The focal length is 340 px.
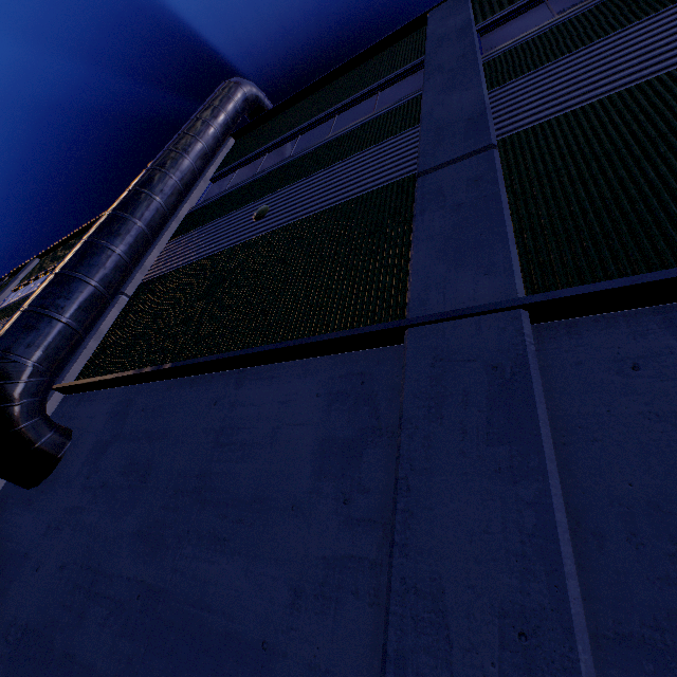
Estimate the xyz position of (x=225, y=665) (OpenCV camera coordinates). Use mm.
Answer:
(-798, 2320, 2398)

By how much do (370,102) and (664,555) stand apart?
29.9 ft

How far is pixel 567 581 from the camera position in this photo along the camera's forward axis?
166cm

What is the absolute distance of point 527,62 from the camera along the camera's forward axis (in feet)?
16.8

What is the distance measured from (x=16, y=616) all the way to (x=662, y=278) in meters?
6.80

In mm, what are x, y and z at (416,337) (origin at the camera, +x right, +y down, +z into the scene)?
(677, -5, 2947)

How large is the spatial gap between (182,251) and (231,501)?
664 cm

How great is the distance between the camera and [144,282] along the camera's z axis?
810cm

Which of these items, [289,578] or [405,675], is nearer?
[405,675]

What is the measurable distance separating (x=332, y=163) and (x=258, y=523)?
6253mm

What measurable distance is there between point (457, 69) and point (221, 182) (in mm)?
7257

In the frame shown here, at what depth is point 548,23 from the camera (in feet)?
18.1

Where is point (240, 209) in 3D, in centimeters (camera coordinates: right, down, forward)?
(-223, -292, 770)

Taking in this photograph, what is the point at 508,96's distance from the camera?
4.85m

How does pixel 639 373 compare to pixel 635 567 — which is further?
pixel 639 373

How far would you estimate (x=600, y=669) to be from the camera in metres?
1.59

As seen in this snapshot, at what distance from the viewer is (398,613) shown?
1.91 metres

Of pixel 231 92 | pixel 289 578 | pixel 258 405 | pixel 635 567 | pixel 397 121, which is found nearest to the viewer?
pixel 635 567

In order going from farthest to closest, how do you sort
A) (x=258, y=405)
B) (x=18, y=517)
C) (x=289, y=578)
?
(x=18, y=517), (x=258, y=405), (x=289, y=578)

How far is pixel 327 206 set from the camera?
567cm

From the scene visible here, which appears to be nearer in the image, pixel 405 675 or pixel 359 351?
pixel 405 675

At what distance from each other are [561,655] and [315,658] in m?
1.45

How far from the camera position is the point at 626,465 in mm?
1956
